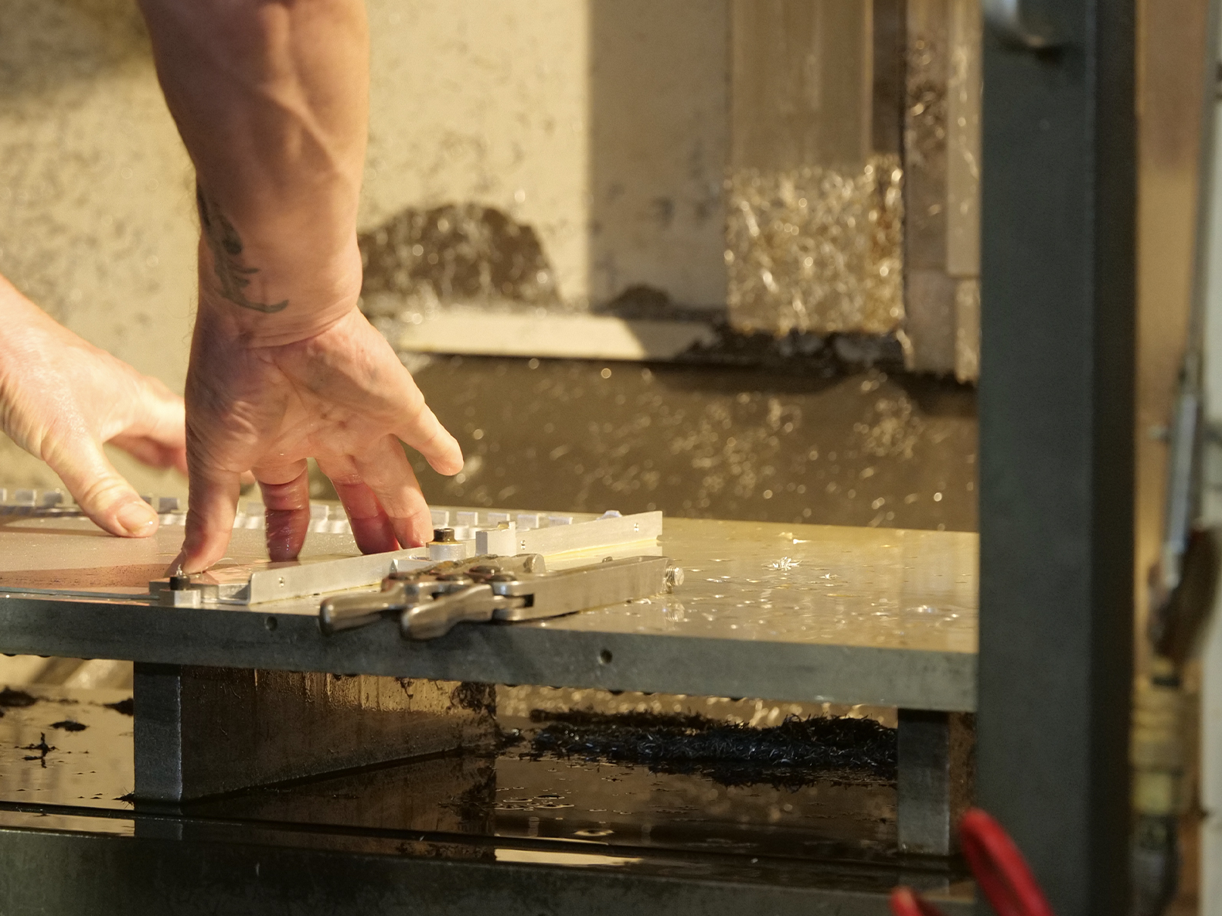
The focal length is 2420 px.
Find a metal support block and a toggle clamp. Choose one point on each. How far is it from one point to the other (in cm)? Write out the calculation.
Metal support block: at (287, 725), depth: about 142.9 cm
Toggle clamp: at (494, 590), depth: about 124.8 cm
Gap across the image: about 14.9 cm
Depth gap = 142.9 - 124.8 = 18.1 cm
Distance = sqrt(gap across the image^2 + depth gap^2) = sqrt(14.9^2 + 18.1^2) = 23.4 cm
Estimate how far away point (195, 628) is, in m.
1.29
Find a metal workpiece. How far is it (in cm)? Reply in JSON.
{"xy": [651, 640], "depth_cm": 120.9}
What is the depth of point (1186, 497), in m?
1.02
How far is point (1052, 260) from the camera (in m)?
1.02
